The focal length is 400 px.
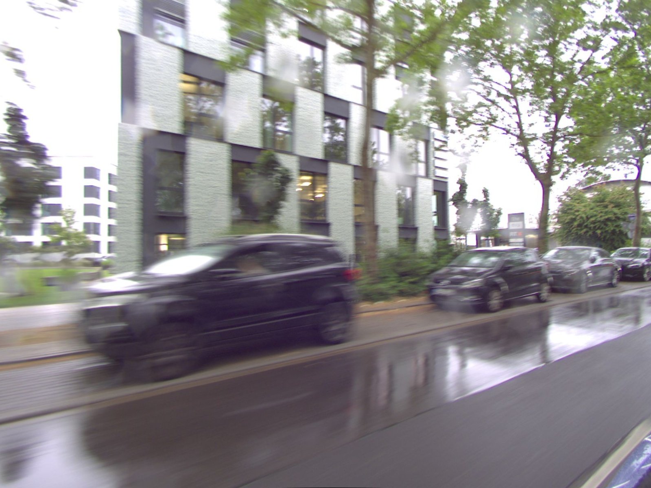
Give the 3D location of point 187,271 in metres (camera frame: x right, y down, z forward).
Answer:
(-1.82, 0.35, 5.38)

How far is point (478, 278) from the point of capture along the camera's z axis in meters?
8.95

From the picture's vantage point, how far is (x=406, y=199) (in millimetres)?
28076

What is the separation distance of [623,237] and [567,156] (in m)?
24.1

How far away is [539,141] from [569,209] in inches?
1091

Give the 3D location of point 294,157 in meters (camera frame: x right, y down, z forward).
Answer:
(-1.67, -4.47, 21.82)

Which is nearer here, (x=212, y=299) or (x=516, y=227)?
(x=212, y=299)

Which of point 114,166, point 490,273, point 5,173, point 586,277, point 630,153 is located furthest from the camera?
point 630,153

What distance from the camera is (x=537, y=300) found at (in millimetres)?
10804

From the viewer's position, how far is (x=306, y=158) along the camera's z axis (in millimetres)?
22401

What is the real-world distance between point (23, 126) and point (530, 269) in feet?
48.4

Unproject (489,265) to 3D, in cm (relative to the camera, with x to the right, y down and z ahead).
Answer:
(388, 50, 947)

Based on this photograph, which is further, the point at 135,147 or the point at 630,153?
the point at 630,153

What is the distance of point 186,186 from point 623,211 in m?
42.2

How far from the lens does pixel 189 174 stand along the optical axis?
59.8ft

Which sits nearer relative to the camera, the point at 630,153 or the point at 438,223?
the point at 630,153

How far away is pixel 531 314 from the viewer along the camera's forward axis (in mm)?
8654

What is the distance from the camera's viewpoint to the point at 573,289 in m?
13.4

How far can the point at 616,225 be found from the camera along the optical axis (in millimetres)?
40172

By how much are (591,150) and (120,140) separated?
867 inches

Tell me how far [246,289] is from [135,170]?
46.1 ft

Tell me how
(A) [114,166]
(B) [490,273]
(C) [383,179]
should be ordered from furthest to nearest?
(C) [383,179], (A) [114,166], (B) [490,273]

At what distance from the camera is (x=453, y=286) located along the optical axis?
356 inches
